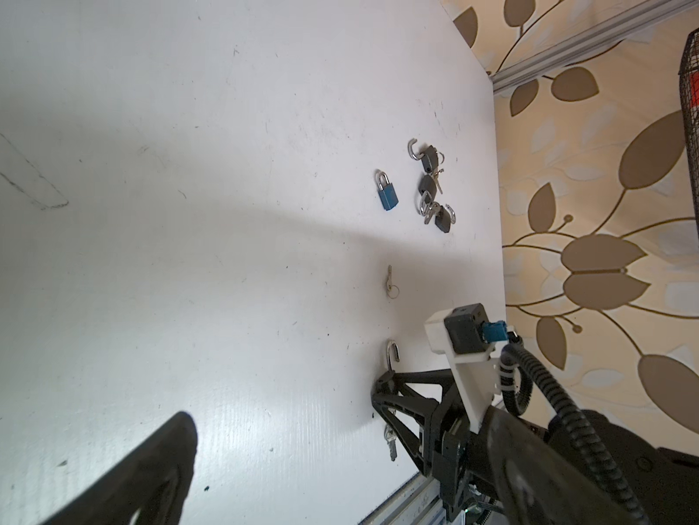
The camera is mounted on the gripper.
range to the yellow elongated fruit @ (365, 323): Not in this picture
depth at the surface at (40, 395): 139 mm
